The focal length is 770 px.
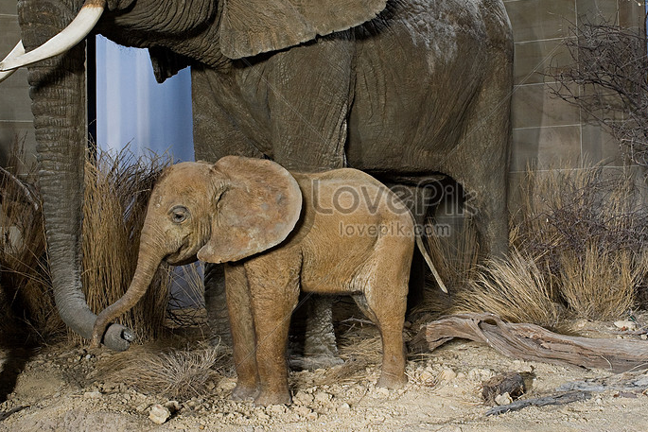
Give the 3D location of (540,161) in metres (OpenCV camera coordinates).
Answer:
(2.01, -0.51, 6.98)

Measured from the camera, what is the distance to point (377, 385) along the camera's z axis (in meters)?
3.02

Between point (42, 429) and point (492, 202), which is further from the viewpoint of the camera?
point (492, 202)

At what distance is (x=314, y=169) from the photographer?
10.8 feet

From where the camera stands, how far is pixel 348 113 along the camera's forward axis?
11.3 feet

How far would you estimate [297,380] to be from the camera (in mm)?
3183

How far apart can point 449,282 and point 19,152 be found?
317 centimetres

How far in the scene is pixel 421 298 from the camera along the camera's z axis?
4680 mm

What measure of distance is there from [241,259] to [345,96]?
1.01 m

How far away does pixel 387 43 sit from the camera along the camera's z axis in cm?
361

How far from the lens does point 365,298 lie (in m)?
2.92

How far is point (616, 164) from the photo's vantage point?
655 centimetres

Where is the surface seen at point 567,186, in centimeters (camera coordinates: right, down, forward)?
(184, -22, 569)

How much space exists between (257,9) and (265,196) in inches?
36.3

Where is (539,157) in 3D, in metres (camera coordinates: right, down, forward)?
(2.00, -0.54, 6.98)

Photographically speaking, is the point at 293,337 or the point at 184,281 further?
the point at 184,281

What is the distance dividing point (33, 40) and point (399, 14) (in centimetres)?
167

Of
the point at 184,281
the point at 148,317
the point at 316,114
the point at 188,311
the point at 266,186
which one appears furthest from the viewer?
the point at 184,281

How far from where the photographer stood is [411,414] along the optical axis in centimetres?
275

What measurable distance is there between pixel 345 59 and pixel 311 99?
24 cm

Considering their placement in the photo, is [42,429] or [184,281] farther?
[184,281]

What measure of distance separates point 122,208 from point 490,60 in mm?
2248

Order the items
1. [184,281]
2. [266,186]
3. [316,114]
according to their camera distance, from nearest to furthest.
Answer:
[266,186] < [316,114] < [184,281]
